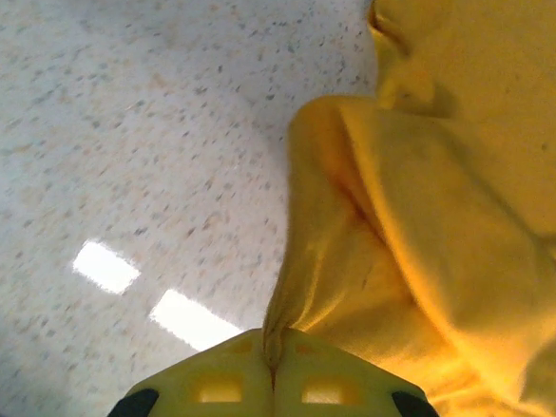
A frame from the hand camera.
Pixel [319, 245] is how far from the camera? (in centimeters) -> Along the camera's viewing axis, pixel [319, 245] is 19.1 cm out.
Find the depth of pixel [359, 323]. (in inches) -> From where the picture was taken, pixel [359, 323] is about 7.8 in away.
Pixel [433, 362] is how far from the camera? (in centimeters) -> Pixel [433, 362] is at a depth of 20.7 cm.
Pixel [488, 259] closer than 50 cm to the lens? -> yes
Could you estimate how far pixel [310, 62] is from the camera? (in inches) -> The camera is separated from pixel [310, 62] by 7.5 in.
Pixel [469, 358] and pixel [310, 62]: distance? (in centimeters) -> The distance from pixel [469, 358] to pixel [310, 62] is 18.2 cm.
